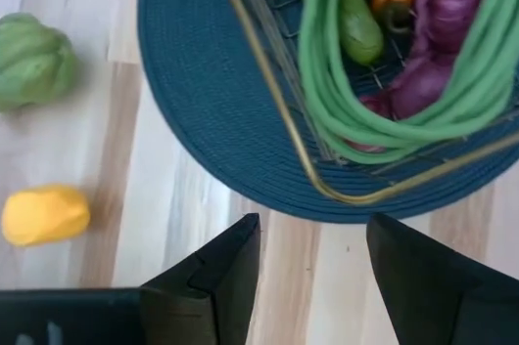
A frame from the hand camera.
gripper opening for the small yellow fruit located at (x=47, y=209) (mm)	44
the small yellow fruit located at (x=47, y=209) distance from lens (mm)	244
